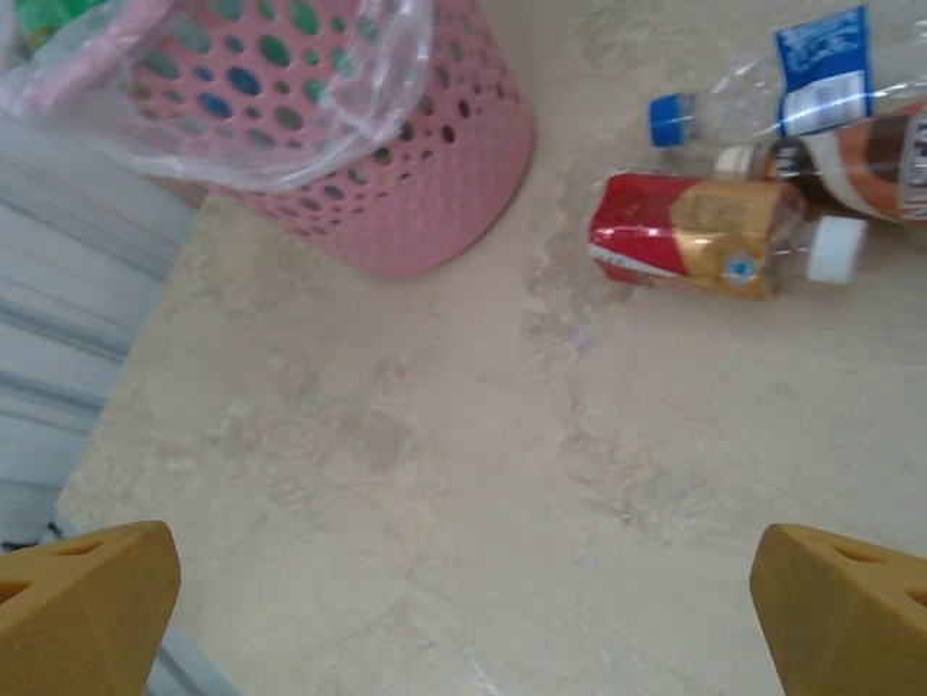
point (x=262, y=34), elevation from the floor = 22 centimetres
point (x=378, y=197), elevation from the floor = 10 centimetres
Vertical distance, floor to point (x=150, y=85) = 23 centimetres
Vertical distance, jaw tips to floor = 23 centimetres
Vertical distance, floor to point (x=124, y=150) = 22 centimetres
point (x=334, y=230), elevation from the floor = 9 centimetres
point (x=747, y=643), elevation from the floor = 0 centimetres
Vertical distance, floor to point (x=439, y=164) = 8 centimetres
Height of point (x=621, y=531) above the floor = 0 centimetres
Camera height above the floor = 31 centimetres
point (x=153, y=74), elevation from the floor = 24 centimetres
